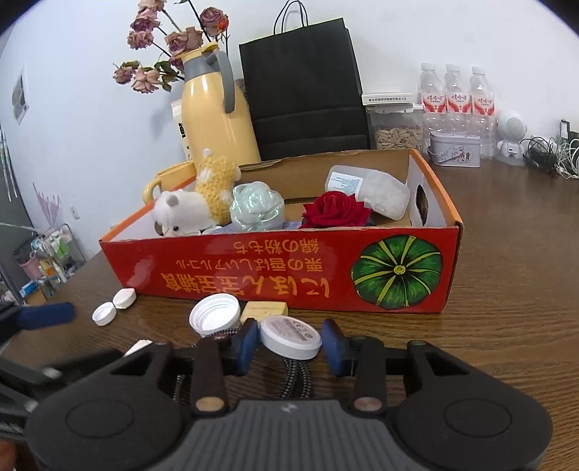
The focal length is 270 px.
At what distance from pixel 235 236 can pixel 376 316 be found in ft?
0.370

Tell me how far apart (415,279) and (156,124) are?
936mm

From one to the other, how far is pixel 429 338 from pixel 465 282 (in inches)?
2.82

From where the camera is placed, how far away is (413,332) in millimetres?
164

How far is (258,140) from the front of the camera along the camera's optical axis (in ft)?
1.902

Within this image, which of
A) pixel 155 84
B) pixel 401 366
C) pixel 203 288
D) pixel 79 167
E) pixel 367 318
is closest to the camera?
pixel 401 366

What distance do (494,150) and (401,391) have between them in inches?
24.77

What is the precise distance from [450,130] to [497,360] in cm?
54.0

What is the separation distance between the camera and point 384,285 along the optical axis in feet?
0.549

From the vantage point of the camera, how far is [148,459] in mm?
35

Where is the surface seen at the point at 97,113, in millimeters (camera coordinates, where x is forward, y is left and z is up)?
(784, 810, 623)

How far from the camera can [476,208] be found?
0.952ft

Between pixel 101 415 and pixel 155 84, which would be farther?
pixel 155 84

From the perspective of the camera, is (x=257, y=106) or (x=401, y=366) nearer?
(x=401, y=366)

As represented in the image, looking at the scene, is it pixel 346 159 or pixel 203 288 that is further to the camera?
pixel 346 159

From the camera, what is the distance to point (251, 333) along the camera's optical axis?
115 mm

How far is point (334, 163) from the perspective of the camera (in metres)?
0.347

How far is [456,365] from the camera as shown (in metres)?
0.069

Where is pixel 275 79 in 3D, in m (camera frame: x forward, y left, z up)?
(0.491, 0.034, 0.397)

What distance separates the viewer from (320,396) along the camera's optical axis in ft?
0.433

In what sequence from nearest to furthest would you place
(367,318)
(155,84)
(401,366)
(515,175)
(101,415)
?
(101,415)
(401,366)
(367,318)
(515,175)
(155,84)

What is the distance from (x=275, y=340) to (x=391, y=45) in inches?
26.34

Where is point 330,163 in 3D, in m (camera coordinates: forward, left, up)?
(0.349, -0.054, 0.134)
